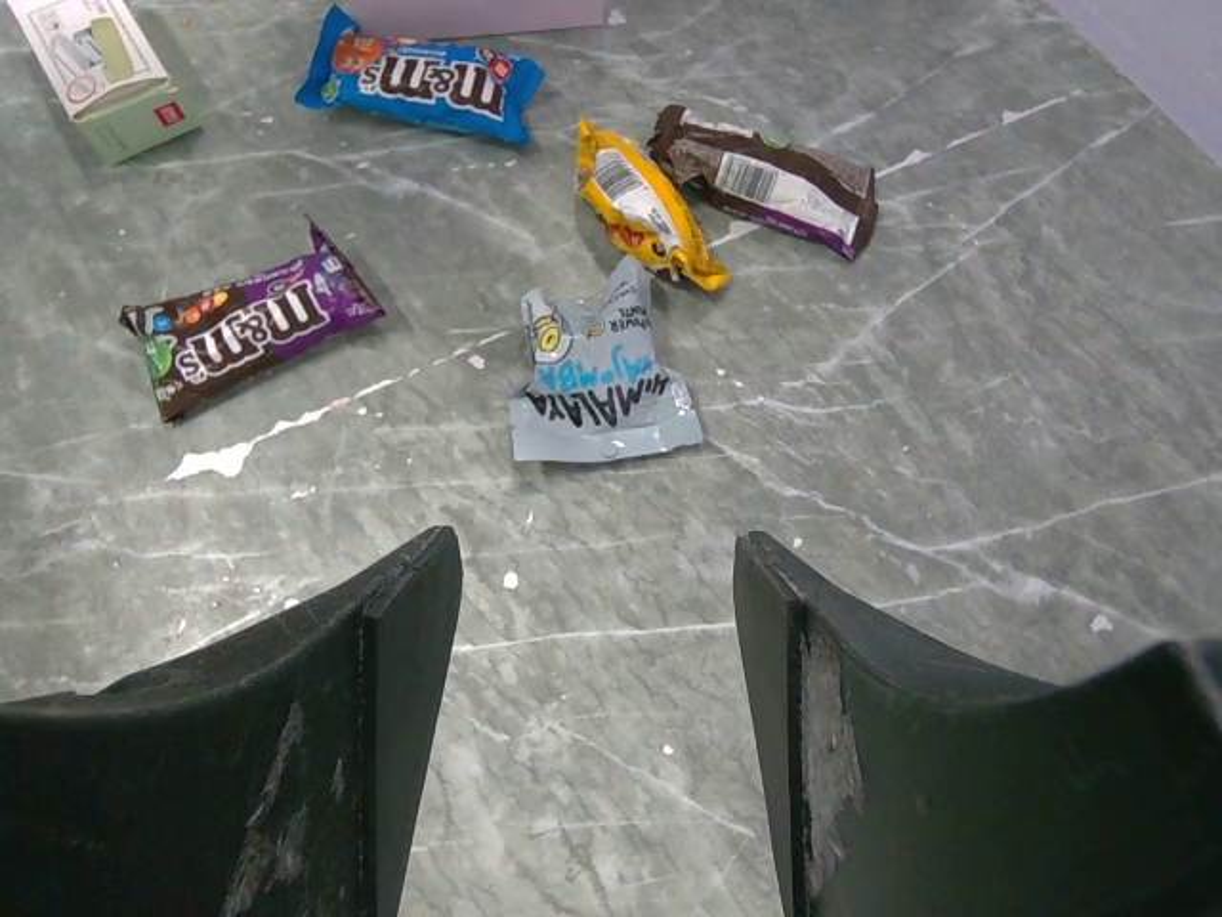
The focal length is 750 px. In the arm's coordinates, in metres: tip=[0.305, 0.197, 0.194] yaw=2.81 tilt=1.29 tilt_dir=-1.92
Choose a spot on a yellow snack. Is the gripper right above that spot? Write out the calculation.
Yellow snack: pixel (652, 224)
Spot straight below the gripper: (602, 664)
Error right in the picture ≈ 0.022 m
Error up in the picture ≈ 0.203 m
Picture right, in the arm's axes = (cos(yaw), sin(yaw)) = (cos(2.81), sin(2.81)) = (-0.946, 0.326)
Picture up, in the arm's axes = (-sin(yaw), cos(yaw)) = (-0.326, -0.946)
Move = error right × picture right + error up × picture up = 0.022 × (-0.946, 0.326) + 0.203 × (-0.326, -0.946) = (-0.087, -0.185) m
New position = tip + move = (0.305, 0.197) + (-0.087, -0.185) = (0.218, 0.012) m
Distance to move = √((-0.087)² + (-0.185)²) = 0.204 m
Lined up (within 0.02 m)? 0.204 ≥ 0.02, so no
